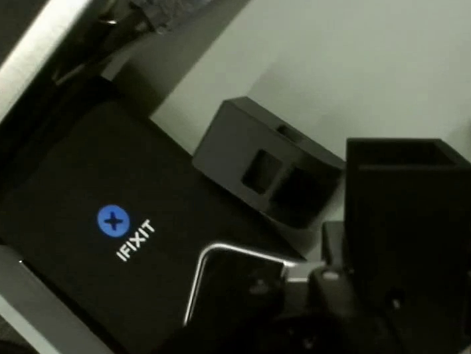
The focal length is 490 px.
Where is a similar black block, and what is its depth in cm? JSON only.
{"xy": [268, 164], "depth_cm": 28.3}
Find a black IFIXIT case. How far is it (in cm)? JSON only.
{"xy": [94, 210], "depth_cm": 31.3}
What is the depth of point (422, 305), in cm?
14.1
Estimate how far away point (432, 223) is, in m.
0.135
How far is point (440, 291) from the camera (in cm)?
13.9
